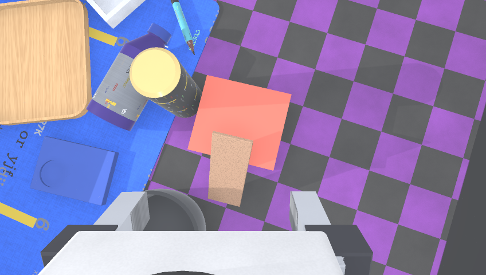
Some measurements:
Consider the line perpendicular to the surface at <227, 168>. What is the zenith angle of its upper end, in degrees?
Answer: About 49°.
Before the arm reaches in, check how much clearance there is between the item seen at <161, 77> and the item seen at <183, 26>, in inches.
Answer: About 1.6 inches.
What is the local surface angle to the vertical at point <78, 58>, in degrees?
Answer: About 90°.
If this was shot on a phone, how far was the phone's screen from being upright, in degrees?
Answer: About 84°.
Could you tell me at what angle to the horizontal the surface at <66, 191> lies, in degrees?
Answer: About 0°.
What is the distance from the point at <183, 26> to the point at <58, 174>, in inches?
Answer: About 10.9 inches.
